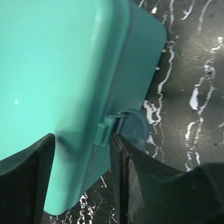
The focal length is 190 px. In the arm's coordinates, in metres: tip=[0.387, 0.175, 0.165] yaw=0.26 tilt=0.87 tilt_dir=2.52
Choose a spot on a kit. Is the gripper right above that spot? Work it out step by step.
Kit: pixel (45, 70)
Where the gripper would land: (82, 136)
Gap right in the picture ≈ -0.028 m
Gap up in the picture ≈ 0.050 m
Picture right, in the arm's axes = (cos(yaw), sin(yaw)) = (cos(0.26), sin(0.26)) = (0.966, 0.257)
Picture up, in the arm's axes = (-sin(yaw), cos(yaw)) = (-0.257, 0.966)
Move = gap right · picture right + gap up · picture up = -0.028 · (0.966, 0.257) + 0.050 · (-0.257, 0.966) = (-0.040, 0.041) m
New position = tip + move = (0.387, 0.175) + (-0.040, 0.041) = (0.347, 0.216) m
Distance to move = √((-0.040)² + 0.041²) = 0.057 m
Lined up (within 0.02 m)? 0.057 ≥ 0.02, so no
